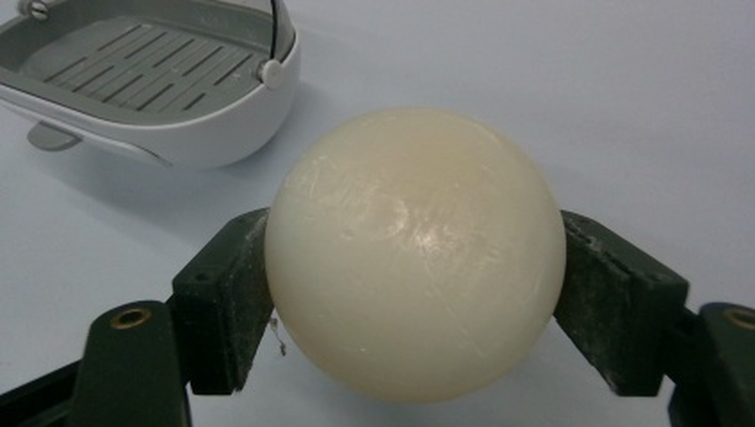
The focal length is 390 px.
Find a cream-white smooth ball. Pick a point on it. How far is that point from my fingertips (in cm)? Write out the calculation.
Where the fingertips would meet: at (407, 235), depth ≈ 11.2 cm
Cream-white smooth ball: at (415, 251), depth ≈ 7.1 cm
Ahead = object depth - fingertip depth = 7.1 - 11.2 = -4.1 cm
Right of the fingertips ≈ -0.2 cm
Down from the fingertips ≈ 0.1 cm
Distance = √(ahead² + right² + down²) = √((-4.1)² + (-0.2)² + 0.1²) = 4.1 cm
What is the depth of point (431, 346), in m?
0.069
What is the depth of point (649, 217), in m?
0.145
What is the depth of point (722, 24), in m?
0.176
